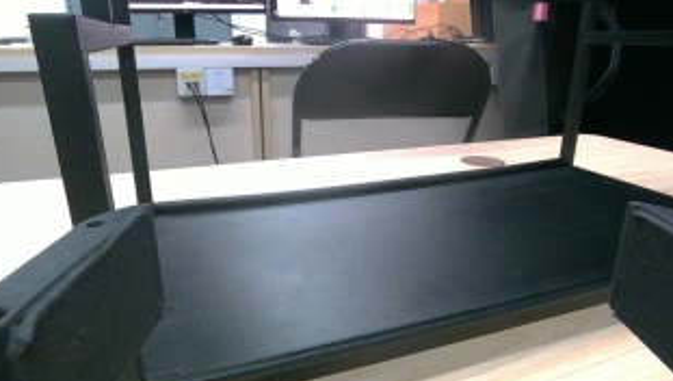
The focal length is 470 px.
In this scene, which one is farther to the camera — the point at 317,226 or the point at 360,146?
the point at 360,146

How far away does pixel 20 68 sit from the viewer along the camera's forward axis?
128.3cm

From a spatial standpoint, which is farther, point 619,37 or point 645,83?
point 645,83

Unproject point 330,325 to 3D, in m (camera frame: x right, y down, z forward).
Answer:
(-0.003, 0.070, 0.243)

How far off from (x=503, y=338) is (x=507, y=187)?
249 mm

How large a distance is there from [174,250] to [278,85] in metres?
1.301

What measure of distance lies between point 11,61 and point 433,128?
4.457 ft

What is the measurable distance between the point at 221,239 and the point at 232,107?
1253 millimetres

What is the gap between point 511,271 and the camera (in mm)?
306

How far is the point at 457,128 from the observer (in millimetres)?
1835

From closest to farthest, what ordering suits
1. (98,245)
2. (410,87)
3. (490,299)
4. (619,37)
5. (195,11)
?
(98,245) < (490,299) < (619,37) < (410,87) < (195,11)

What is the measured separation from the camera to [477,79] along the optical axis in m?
1.111

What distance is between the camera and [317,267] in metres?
0.306

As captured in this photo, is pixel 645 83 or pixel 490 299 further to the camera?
pixel 645 83

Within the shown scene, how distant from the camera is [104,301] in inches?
3.14

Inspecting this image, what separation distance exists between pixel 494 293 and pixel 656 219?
0.676ft

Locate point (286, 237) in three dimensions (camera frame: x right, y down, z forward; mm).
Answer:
(-37, 35, 355)

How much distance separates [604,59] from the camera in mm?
1475

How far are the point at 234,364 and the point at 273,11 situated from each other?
1768mm

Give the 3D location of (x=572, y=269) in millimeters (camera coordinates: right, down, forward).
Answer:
(156, 52, 309)

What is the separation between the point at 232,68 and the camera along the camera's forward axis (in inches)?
59.10

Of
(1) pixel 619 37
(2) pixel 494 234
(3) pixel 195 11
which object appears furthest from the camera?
(3) pixel 195 11

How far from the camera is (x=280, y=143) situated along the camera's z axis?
1633 millimetres
